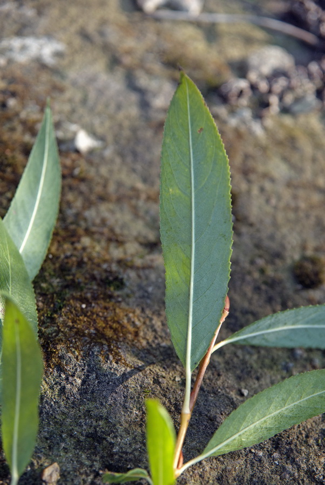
Query: Check if the pale underside of leaf seen at <195, 223> is closer to camera than the point at <68, 116>. Write 1 for yes and 0 for no.
Result: 1
Query: quick q: the point at <320, 276> under 10 cm from the cam? Write 1 for yes and 0 for no.
Result: 0
Query: So how far away from us is the pale leaf midrib seen at <193, 255> in this picture, in cm? Tell me briefly.
Result: The camera is 15.4 cm from the pale leaf midrib seen at <193, 255>.
Query: What is the depth value of the point at <211, 153>, in cm? Tell me briefly.
Result: It's about 15.3 cm away.
